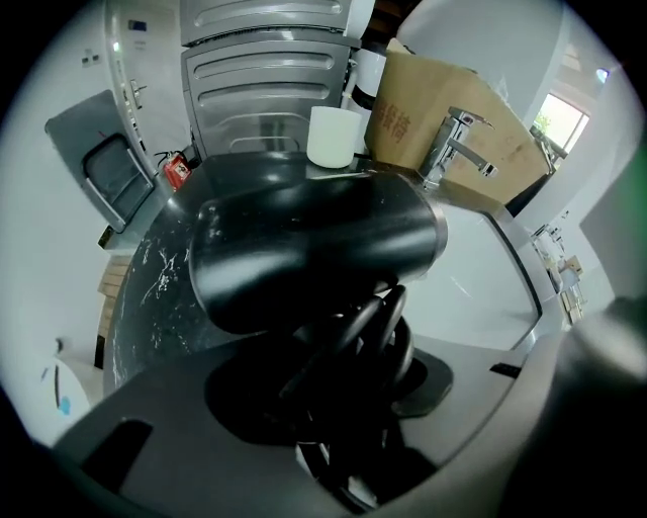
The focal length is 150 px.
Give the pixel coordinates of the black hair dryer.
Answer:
[312, 248]

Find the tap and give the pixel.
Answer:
(455, 143)

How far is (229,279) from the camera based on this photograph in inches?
2.82

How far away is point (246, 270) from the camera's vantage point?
0.237ft

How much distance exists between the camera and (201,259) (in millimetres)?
69

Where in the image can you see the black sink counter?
(152, 284)
